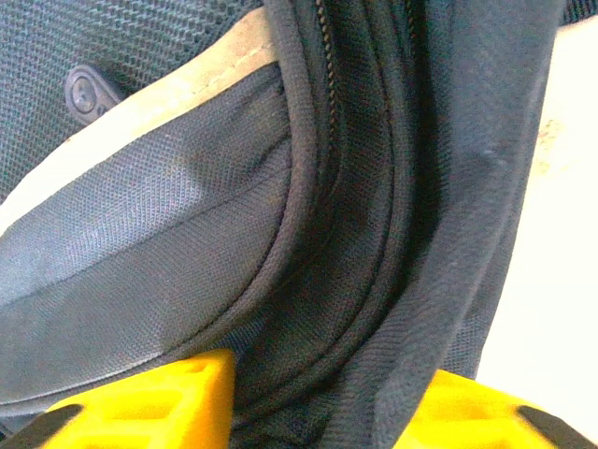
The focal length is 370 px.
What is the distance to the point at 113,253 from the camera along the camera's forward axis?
88 millimetres

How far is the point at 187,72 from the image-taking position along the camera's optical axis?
78mm

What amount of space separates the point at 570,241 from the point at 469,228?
2.45 inches

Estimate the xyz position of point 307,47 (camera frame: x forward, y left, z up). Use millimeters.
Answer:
(74, -2, 36)

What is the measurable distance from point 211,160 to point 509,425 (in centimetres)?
7.2

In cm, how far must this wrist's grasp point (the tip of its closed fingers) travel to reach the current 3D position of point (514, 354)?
7.3

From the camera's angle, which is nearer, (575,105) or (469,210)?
(469,210)

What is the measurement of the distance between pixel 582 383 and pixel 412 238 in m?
0.078

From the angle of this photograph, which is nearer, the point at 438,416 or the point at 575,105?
the point at 438,416

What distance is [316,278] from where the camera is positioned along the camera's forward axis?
0.297ft

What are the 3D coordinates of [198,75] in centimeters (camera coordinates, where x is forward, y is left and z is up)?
(7.8, 2.1, 3.2)

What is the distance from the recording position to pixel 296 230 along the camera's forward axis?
3.13 inches

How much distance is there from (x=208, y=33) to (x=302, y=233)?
0.047 m

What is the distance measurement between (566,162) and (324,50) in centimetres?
8.1

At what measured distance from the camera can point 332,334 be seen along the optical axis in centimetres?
8.6

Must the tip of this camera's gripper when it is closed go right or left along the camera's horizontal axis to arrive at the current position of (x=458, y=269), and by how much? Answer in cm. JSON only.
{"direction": "right", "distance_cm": 2.9}

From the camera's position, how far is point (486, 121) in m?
0.070

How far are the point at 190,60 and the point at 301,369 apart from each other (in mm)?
74

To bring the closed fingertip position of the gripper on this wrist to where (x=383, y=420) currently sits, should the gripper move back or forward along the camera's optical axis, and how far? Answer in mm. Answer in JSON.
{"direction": "back", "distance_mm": 29}

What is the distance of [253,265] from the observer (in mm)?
80

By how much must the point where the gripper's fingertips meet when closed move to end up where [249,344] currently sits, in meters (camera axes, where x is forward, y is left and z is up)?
(0.000, 0.013, 0.006)

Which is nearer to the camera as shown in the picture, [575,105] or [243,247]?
[243,247]

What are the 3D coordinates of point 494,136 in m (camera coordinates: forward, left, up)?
(0.069, -0.037, 0.017)

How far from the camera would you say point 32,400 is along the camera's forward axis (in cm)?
9.6

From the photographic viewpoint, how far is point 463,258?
0.068 meters
